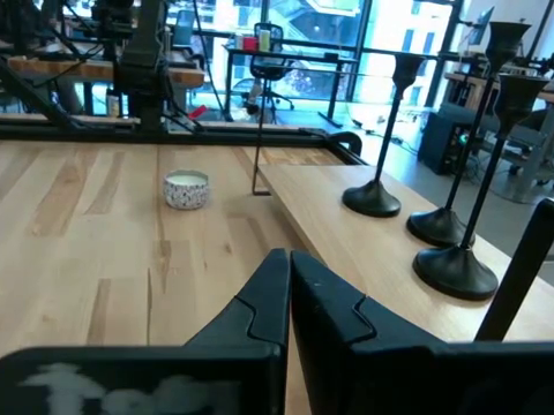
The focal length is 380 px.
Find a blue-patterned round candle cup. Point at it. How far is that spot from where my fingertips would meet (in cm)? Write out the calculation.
Where the fingertips would meet: at (298, 271), depth ~ 10.9 cm
Blue-patterned round candle cup: at (185, 182), depth ~ 50.2 cm
Ahead = object depth - fingertip depth = 50.2 - 10.9 = 39.3 cm
Right of the fingertips ~ -11.3 cm
Down from the fingertips ~ -5.2 cm
Distance = sqrt(ahead**2 + right**2 + down**2) = sqrt(39.3**2 + (-11.3)**2 + (-5.2)**2) = 41.2 cm
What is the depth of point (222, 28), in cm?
364.0
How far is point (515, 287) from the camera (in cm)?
15.2
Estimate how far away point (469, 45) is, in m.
3.951
